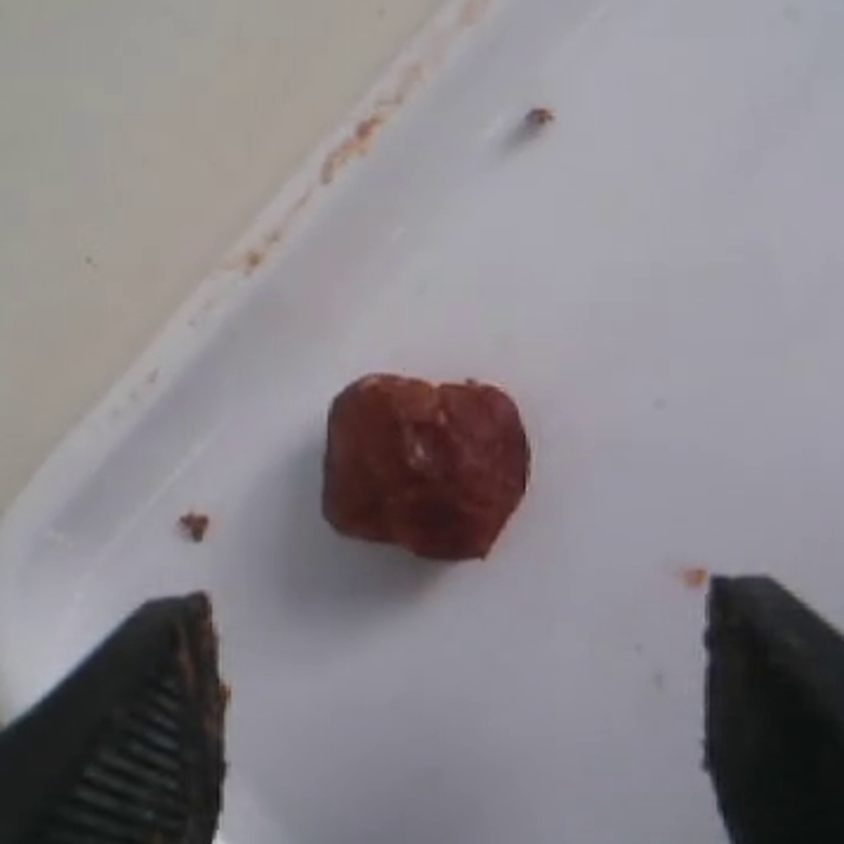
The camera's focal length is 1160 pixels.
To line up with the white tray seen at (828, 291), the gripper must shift right.
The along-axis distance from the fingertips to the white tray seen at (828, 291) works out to 5cm.
